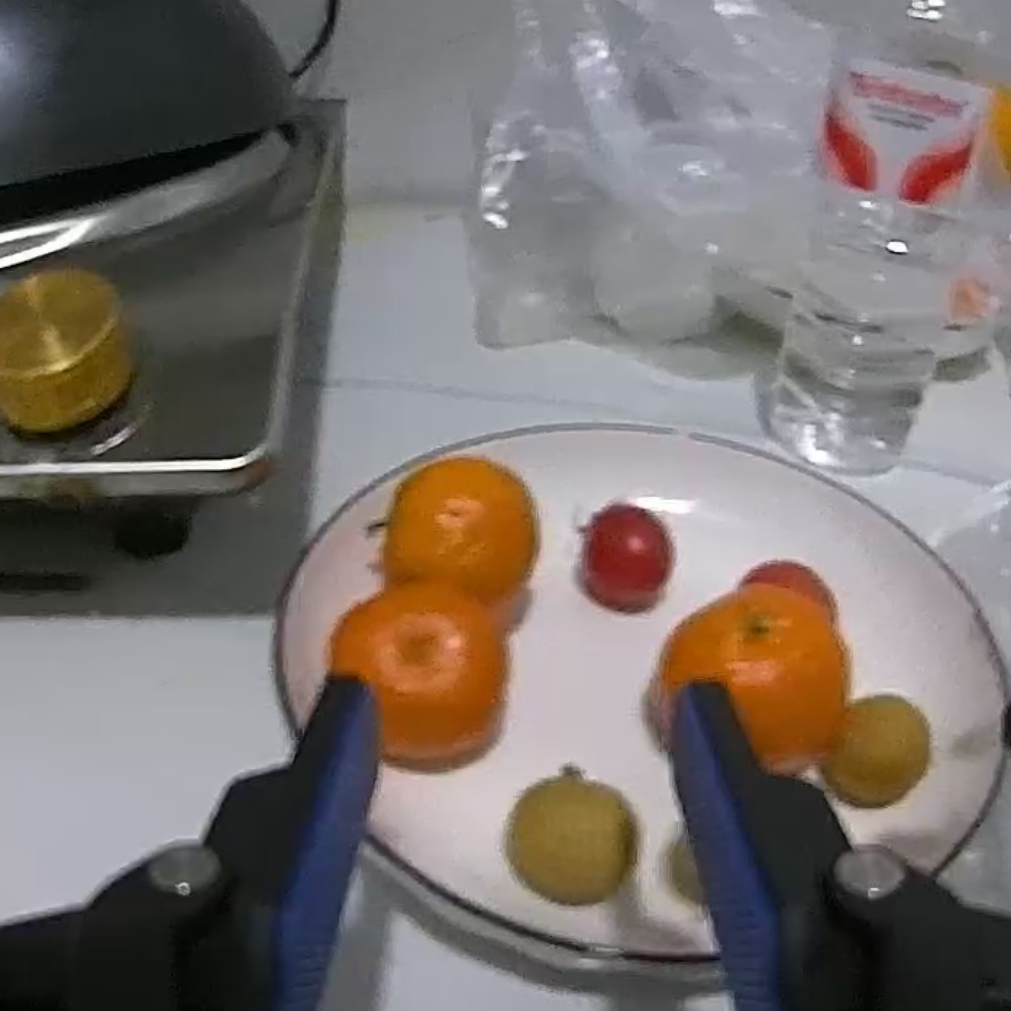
Operator: If the yellow fruit seen at (881,752) is handed over to where the red tomato seen at (623,556) sits, which way does it travel in the image, right or left?
Robot: left
Operator: With x increasing toward the image's left edge, which of the red tomato seen at (623,556) or the yellow fruit seen at (881,752) has the larger x?
Robot: the red tomato
